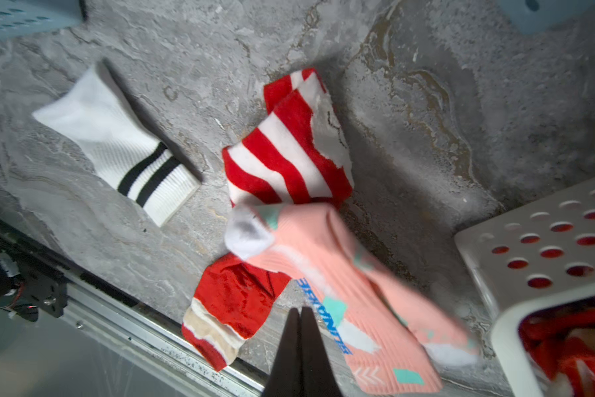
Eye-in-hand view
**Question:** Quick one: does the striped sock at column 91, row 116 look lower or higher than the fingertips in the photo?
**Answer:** Higher.

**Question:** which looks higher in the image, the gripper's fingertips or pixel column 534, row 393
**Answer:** The gripper's fingertips.

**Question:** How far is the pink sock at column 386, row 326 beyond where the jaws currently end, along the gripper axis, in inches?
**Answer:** 0.6 inches.

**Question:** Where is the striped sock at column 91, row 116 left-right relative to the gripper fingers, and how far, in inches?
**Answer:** 8.0 inches left.

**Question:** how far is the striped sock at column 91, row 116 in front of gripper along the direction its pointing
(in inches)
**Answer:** 6.1 inches.

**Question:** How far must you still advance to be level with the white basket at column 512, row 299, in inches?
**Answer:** 0.2 inches.

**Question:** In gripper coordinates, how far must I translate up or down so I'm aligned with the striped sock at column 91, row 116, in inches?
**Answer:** 2.2 inches up.

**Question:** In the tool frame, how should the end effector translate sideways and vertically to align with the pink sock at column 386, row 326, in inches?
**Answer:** 1.8 inches right, 1.0 inches down.

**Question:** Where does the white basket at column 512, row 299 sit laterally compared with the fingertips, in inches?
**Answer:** 3.6 inches right.

